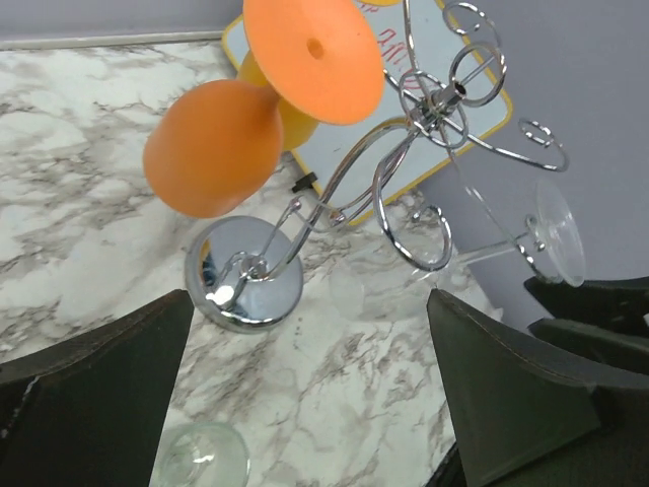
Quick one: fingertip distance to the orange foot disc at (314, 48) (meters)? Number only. 0.114
